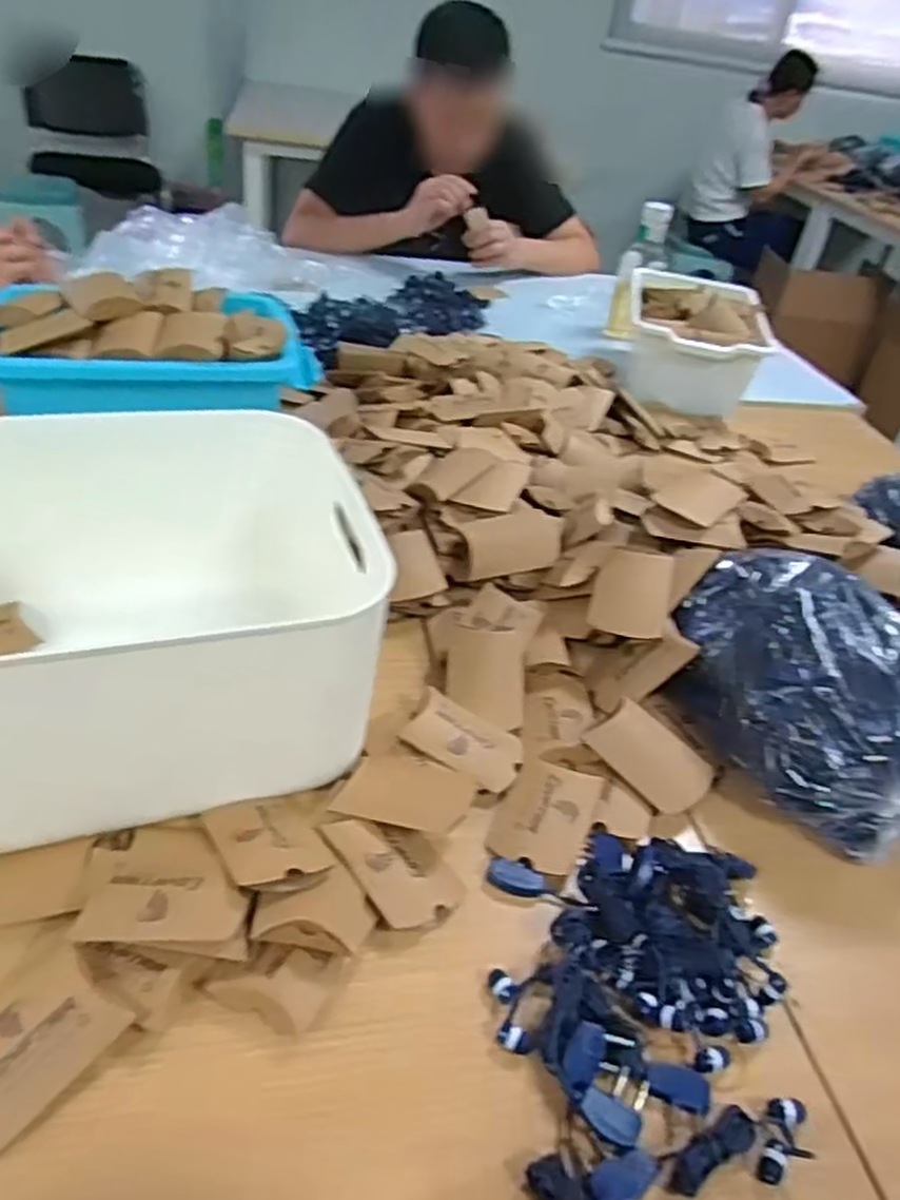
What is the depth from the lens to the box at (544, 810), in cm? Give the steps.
Edges: (571, 769), (534, 869)
True size parallel to the image plane ≈ 7.0 cm
Size in the image = √((571 - 534)² + (869 - 769)²) = 107 px
Focal length ≈ 800 px
Distance = focal length × true size / size in the image = 800 × 7.0 / 107 = 52.3 cm
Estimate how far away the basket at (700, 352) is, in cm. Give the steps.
Edges: (697, 278), (697, 417)
True size parallel to the image plane ≈ 19.9 cm
Size in the image = 417 - 278 = 139 px
Distance = focal length × true size / size in the image = 800 × 19.9 / 139 = 114.5 cm
